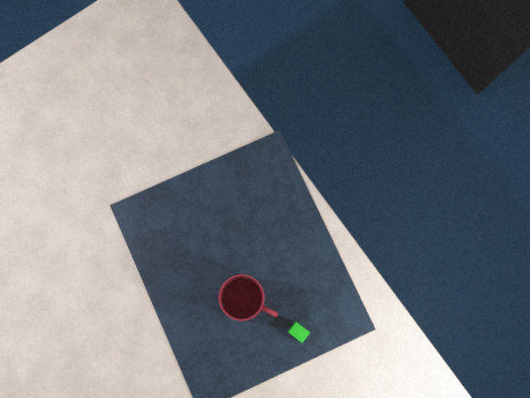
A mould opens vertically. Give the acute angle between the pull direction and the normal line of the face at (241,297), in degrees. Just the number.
0

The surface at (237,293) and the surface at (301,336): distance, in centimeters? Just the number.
16

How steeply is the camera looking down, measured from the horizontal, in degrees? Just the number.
78

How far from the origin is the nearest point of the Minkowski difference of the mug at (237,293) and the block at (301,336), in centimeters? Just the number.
4

